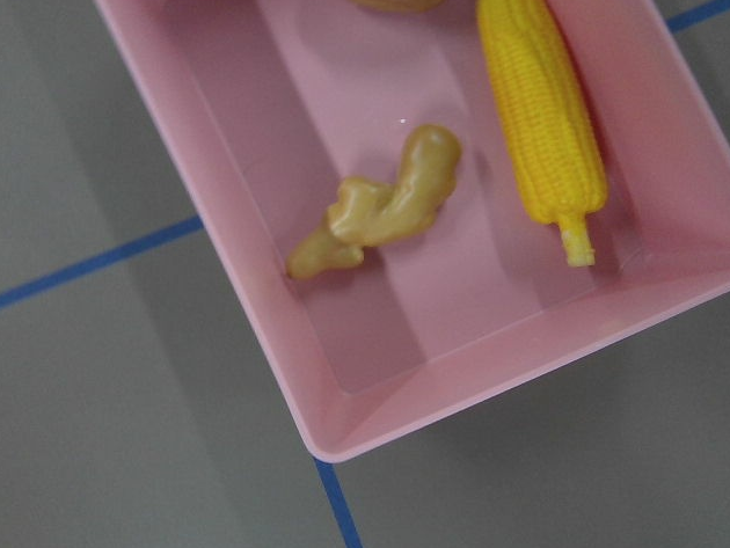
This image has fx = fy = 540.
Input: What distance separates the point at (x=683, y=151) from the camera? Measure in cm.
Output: Close to 28.6 centimetres.
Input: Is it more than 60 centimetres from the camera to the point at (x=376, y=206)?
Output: no
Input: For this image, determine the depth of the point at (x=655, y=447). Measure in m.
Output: Its depth is about 0.345 metres.
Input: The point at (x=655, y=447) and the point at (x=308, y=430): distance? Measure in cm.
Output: The distance is about 23.4 centimetres.
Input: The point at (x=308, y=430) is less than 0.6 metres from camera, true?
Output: yes
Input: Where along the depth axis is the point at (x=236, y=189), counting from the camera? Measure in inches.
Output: The point at (x=236, y=189) sits about 13.4 inches away.
